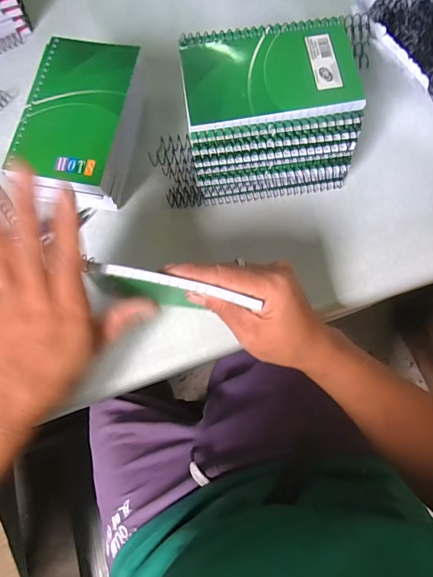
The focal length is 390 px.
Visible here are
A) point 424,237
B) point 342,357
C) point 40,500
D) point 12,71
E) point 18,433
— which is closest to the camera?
point 18,433

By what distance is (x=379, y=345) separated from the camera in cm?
112.2

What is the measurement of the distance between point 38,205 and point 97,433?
1.403ft

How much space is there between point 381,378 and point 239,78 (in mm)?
248

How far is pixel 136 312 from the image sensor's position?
0.275m

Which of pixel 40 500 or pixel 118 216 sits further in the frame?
pixel 40 500

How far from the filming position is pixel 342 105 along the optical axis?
0.287 m

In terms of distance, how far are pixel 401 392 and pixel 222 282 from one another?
0.161 meters

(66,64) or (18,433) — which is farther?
(66,64)

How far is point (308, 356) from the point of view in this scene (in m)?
0.287

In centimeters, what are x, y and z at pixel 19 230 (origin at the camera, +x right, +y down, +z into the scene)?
(-10.9, -3.2, 21.7)

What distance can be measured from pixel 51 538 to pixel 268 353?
1.088 metres

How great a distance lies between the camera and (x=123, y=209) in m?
0.371

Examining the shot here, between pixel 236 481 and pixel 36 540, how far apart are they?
2.986 ft

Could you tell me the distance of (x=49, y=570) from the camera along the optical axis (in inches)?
39.87

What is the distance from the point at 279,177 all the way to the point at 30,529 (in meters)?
1.136

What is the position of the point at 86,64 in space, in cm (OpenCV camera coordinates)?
(-10.7, -18.3, 31.9)

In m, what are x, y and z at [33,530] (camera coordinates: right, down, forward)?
(-0.482, 0.636, 1.031)

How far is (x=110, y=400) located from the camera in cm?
57.3

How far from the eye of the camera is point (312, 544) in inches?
10.48

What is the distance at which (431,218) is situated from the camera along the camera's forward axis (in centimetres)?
35.9

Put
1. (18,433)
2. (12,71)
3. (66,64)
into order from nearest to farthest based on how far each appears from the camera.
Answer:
(18,433), (66,64), (12,71)

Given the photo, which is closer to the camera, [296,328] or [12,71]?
[296,328]
